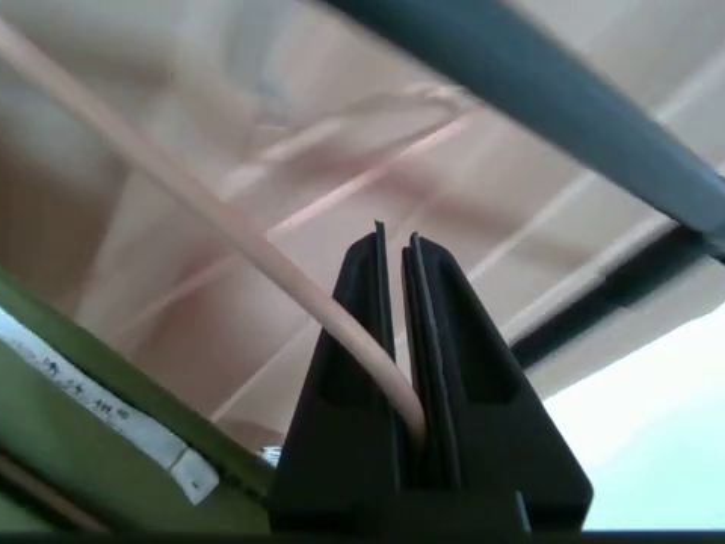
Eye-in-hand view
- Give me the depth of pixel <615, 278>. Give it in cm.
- Approximately 25.3 centimetres.
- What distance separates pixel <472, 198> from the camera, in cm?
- Approximately 46.7 centimetres.
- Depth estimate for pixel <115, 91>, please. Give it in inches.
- Approximately 11.5 inches.
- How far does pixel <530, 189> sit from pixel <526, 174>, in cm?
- Approximately 2.6 centimetres.
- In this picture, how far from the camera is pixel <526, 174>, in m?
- Approximately 0.460 metres.
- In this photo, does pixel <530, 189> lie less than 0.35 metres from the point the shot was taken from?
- Nope.
